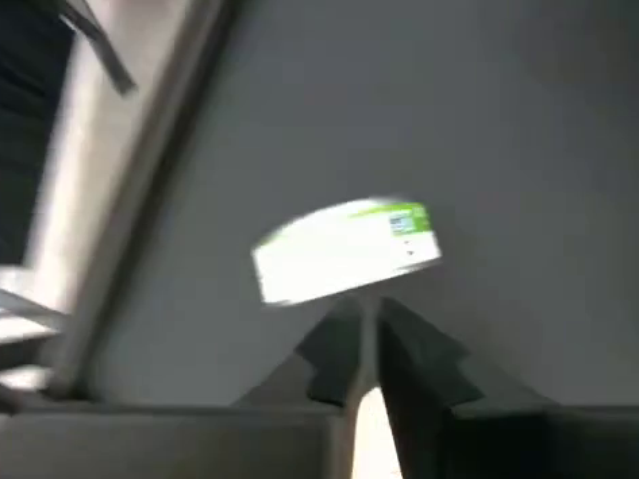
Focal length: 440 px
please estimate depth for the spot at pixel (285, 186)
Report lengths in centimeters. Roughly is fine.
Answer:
26 cm
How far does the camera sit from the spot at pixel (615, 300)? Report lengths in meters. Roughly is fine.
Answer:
0.22 m
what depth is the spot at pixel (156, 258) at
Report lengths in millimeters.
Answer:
278 mm
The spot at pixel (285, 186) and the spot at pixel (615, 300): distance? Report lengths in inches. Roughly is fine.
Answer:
7 in
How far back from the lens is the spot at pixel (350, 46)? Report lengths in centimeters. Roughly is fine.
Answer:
26 cm
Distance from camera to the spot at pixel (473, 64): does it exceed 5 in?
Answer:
yes
